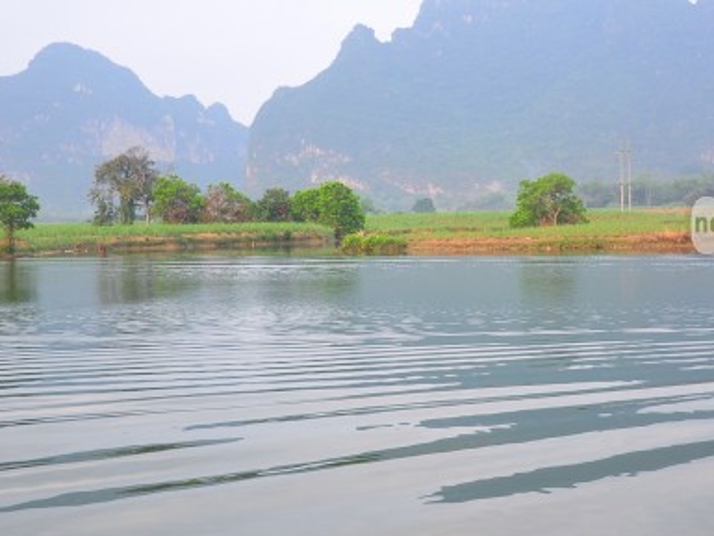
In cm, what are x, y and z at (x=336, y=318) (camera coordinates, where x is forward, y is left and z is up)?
(2715, 60, -146)

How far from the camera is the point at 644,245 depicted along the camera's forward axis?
69618 millimetres

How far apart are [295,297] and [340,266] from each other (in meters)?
23.1

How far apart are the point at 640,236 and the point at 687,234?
335 cm

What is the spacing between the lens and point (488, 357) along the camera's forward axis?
19.2 m

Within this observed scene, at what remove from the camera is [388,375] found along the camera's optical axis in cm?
1703

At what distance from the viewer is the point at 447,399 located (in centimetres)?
1460

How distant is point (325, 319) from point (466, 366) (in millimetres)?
9235

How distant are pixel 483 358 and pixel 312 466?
8833mm

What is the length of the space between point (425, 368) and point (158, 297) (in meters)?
19.8

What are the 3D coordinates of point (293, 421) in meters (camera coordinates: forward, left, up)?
(13.13, 0.89, -2.16)

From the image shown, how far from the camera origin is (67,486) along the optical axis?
9964 millimetres

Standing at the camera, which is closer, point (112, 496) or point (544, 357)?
point (112, 496)

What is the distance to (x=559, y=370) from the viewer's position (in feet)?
57.2

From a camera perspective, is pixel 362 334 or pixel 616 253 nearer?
pixel 362 334

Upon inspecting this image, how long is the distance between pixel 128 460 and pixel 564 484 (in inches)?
198

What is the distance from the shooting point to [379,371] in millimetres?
17483

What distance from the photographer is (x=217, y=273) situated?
169ft

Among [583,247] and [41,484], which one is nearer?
[41,484]

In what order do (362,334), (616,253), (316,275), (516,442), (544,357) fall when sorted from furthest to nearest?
(616,253)
(316,275)
(362,334)
(544,357)
(516,442)

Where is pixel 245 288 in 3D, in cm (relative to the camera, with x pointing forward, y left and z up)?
(3941, 473, -86)

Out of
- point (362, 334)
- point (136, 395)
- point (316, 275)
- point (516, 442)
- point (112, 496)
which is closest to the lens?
point (112, 496)

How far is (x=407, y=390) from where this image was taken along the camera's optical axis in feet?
50.9
